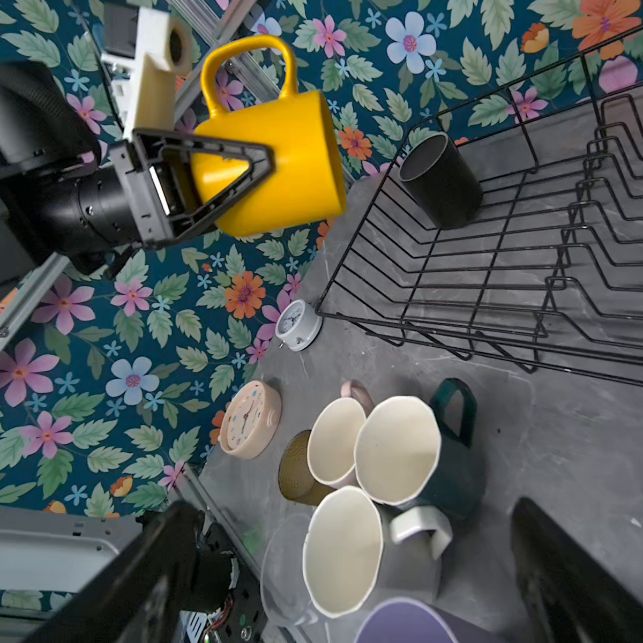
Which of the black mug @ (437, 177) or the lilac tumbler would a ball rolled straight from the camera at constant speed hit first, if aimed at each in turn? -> the lilac tumbler
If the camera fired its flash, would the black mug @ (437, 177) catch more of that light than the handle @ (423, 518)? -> no
